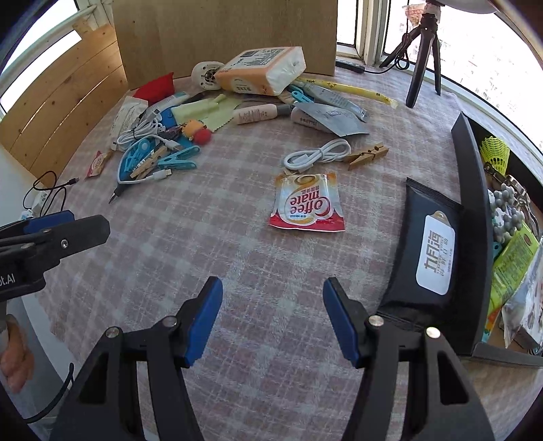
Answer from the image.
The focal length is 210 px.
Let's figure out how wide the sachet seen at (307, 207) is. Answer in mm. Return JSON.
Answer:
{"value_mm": 58}
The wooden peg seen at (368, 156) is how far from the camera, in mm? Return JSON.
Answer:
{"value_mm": 190}
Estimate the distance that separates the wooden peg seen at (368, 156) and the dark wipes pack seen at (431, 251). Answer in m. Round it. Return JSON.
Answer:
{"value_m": 0.11}
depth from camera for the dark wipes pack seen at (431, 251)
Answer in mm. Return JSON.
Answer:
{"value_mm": 140}
